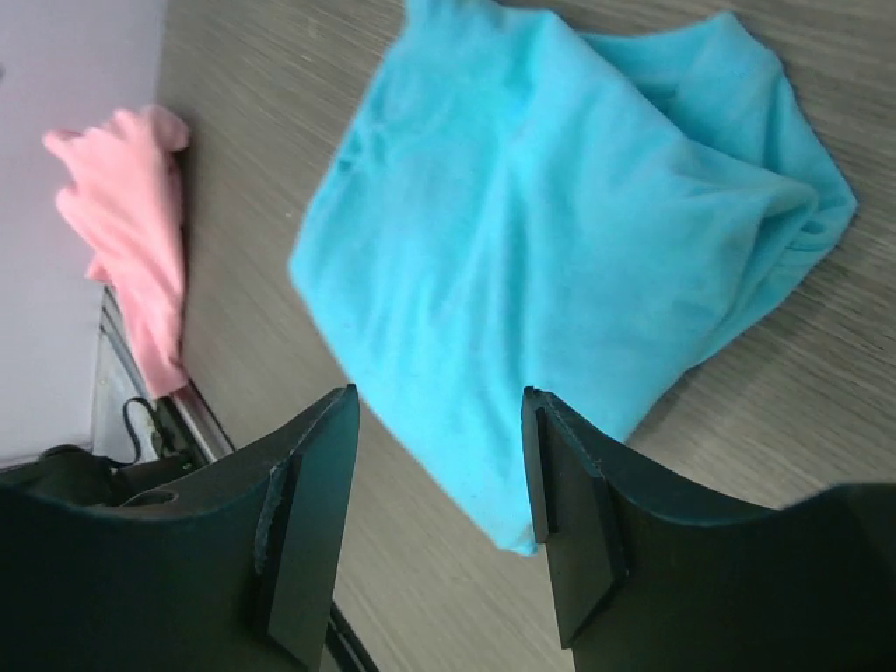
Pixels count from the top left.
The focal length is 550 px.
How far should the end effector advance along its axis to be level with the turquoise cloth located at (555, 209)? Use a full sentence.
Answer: Only counting the approach direction, the turquoise cloth located at (555, 209) is forward of the fingertip plane by 7.8 cm.
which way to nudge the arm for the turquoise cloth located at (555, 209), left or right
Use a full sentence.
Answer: With respect to the fingers, the turquoise cloth located at (555, 209) is located on the right.
